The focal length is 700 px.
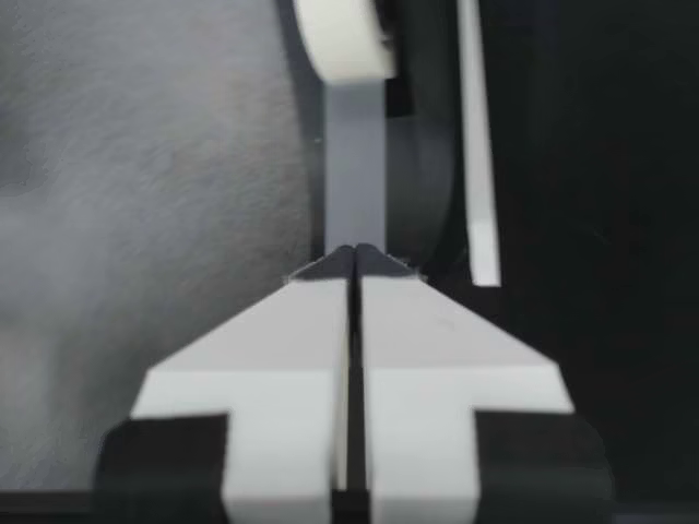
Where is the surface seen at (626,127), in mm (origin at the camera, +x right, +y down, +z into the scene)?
(95, -49, 235)

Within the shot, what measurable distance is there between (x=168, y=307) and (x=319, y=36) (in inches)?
5.90

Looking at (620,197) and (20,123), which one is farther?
(20,123)

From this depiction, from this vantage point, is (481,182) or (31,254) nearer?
(481,182)

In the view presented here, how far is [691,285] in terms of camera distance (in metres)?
0.239

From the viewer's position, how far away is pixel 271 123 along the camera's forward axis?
0.271 m

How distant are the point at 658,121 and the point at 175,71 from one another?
181 millimetres

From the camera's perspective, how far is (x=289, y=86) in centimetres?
26.5

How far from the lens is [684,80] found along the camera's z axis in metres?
0.227

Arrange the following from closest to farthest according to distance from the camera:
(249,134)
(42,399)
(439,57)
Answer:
(439,57), (249,134), (42,399)

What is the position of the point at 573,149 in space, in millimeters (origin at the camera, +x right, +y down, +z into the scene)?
(79, -43, 242)

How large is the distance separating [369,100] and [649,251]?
0.111 meters

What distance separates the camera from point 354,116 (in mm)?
216

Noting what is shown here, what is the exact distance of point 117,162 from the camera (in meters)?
0.296

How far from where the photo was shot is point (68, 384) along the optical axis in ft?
1.100

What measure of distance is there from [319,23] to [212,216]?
0.111 m

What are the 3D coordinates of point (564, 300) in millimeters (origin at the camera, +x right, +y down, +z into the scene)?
(80, 10, 254)

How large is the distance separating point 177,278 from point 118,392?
2.70 inches

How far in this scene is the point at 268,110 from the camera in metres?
0.270

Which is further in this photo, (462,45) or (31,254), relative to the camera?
(31,254)

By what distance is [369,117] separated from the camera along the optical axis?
0.214m

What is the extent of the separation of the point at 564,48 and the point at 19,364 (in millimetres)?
285

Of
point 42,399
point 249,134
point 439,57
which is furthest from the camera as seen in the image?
point 42,399
